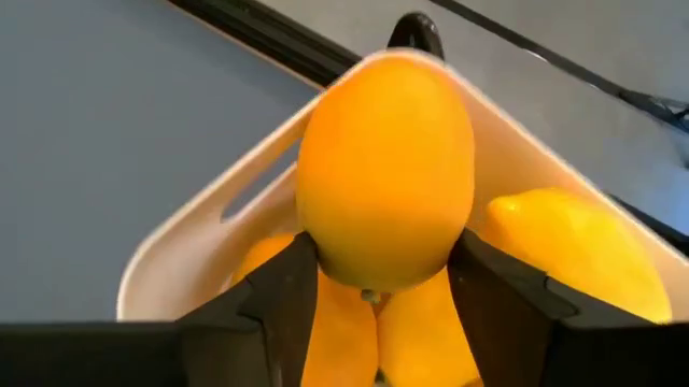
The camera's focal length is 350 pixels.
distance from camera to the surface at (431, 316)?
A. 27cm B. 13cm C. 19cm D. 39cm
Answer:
B.
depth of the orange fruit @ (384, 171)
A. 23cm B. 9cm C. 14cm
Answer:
B.
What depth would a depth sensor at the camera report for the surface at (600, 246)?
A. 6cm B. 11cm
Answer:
B.
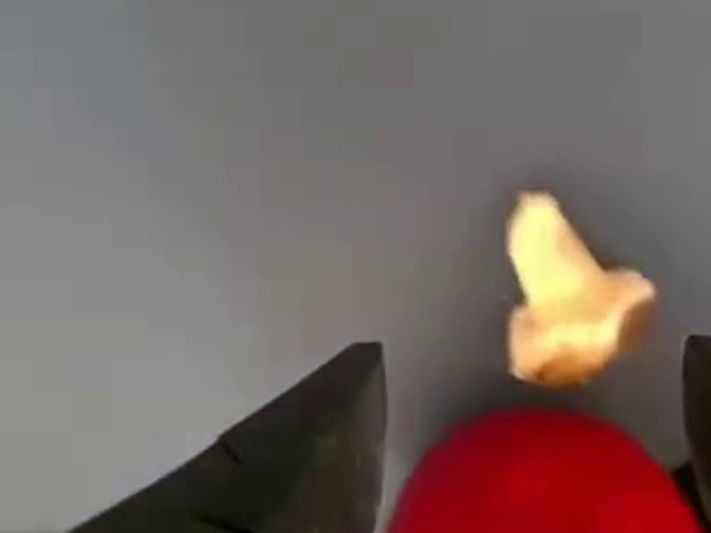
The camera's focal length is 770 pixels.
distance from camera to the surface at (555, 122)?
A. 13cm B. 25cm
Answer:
A.
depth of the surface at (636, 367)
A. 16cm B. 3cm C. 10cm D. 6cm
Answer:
A.
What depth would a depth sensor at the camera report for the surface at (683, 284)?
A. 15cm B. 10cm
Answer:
A.
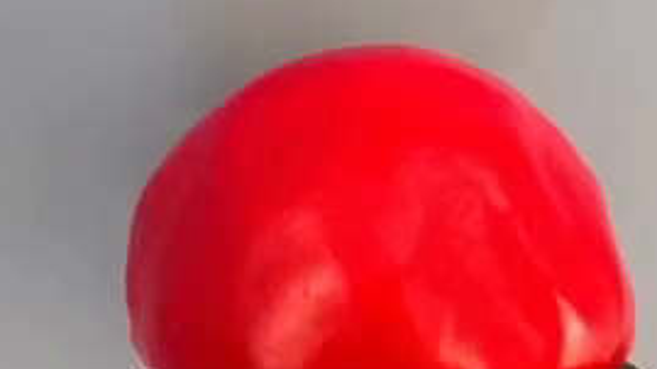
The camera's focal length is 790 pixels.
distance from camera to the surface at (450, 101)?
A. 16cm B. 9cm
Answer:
B.
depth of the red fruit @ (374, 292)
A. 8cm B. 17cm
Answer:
A.
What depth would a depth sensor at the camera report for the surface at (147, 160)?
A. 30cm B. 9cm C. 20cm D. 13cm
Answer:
D.
